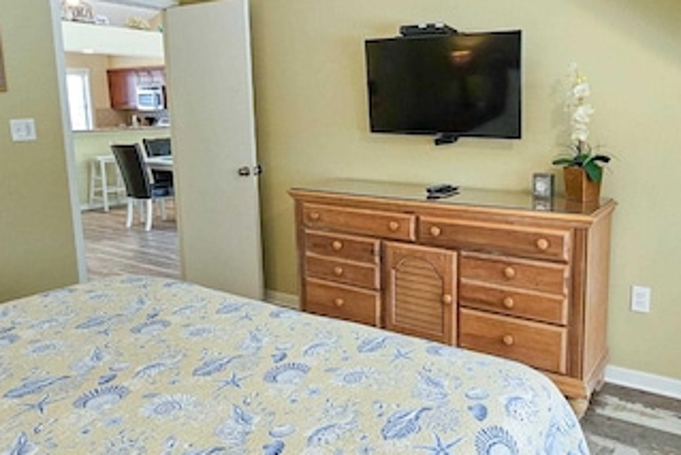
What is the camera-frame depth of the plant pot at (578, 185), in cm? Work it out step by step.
Edges: (582, 168), (582, 208)
Real span across the view ≈ 16.9 cm
Span in the image = 208 − 168 = 40 px
Focal length ≈ 560 px
Depth = focal length × real span ÷ span in the image = 560 × 16.9 ÷ 40 = 236.6 cm
